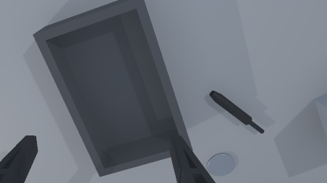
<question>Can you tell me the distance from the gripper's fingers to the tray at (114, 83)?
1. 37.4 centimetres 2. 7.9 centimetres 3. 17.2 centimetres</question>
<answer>2</answer>
